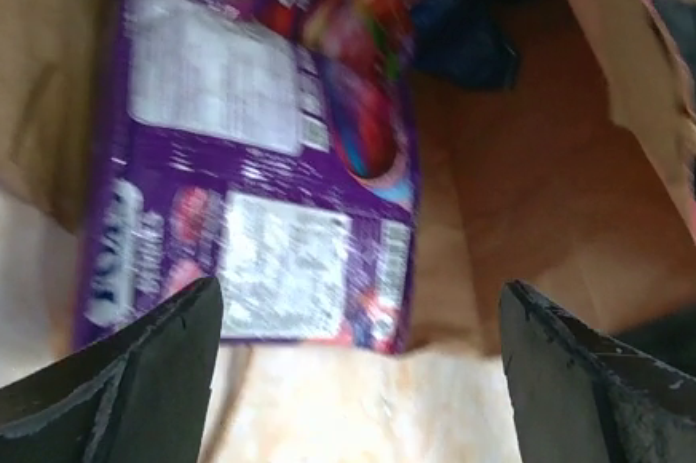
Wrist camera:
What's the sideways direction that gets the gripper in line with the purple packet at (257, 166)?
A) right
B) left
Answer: B) left
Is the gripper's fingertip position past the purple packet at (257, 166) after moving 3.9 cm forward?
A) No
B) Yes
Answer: A) No
